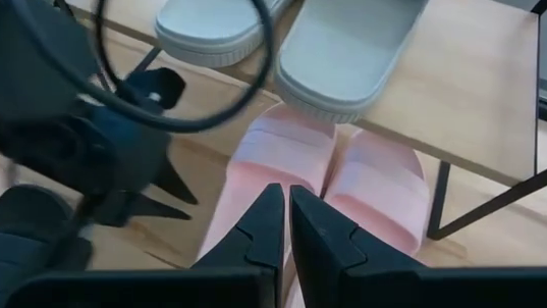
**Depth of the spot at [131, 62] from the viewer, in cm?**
44.3 cm

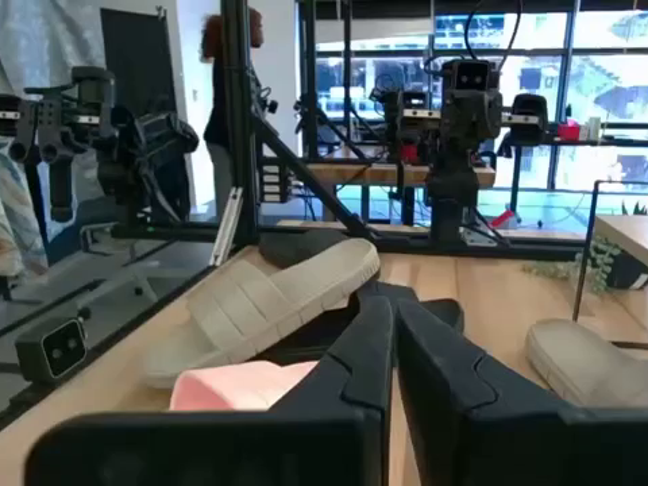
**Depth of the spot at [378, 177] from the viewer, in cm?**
188.7 cm

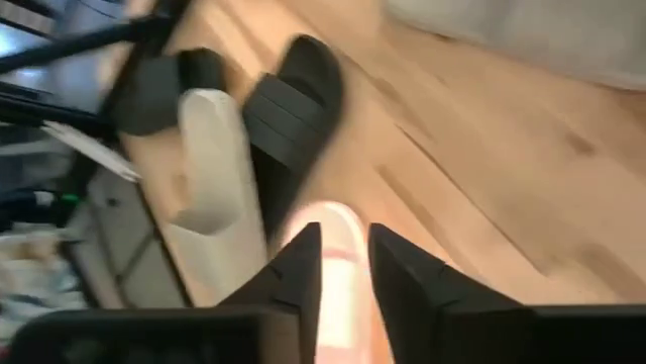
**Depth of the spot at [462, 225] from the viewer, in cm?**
27.8 cm

